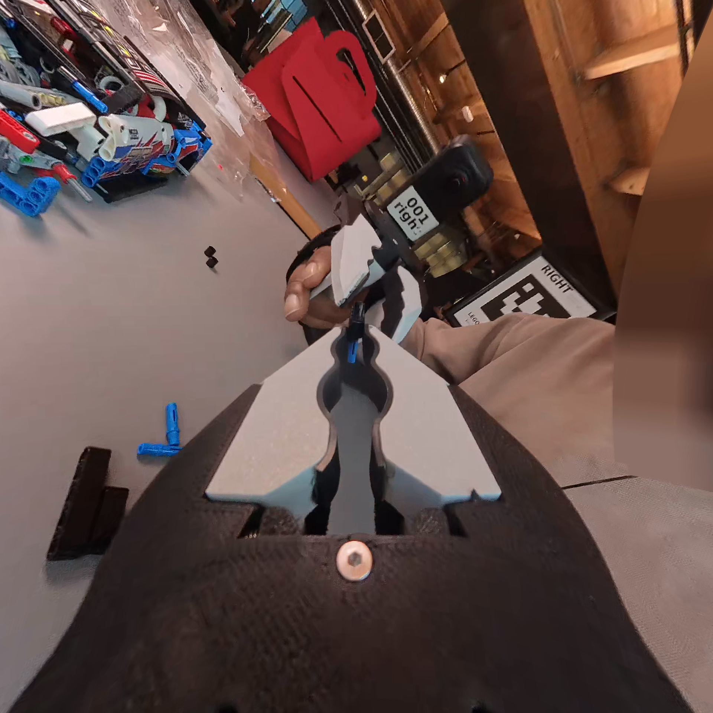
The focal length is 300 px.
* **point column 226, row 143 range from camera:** 43.6cm
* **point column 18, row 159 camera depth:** 15.9cm
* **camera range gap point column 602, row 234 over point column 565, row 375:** 356.5cm
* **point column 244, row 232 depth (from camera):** 38.7cm
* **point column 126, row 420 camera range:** 14.2cm
